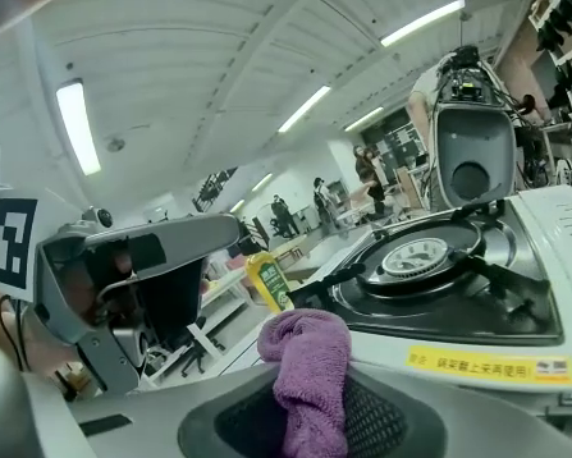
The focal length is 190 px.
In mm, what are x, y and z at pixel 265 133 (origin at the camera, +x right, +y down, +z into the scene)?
(-519, -2278, 4545)

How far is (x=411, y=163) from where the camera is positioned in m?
3.587

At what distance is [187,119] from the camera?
2661 millimetres

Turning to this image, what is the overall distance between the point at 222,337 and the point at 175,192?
2942 millimetres

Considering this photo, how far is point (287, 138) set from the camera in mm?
4958

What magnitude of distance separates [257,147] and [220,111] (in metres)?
2.528

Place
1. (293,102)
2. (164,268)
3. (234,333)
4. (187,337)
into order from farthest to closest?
(293,102) > (234,333) > (187,337) > (164,268)

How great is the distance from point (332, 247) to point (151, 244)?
1246 mm

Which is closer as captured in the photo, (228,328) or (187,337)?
(187,337)

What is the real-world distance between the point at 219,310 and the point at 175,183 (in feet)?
8.805

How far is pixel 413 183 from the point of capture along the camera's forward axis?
3.266 m

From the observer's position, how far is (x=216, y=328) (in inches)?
119.76

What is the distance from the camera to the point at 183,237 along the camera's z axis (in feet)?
0.388

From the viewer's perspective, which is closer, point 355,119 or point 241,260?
point 241,260

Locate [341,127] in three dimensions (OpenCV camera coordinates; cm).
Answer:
(146.1, -292.6, 515.1)

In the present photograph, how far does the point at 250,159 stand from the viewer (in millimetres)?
4969

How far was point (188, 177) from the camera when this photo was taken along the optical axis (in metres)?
3.967
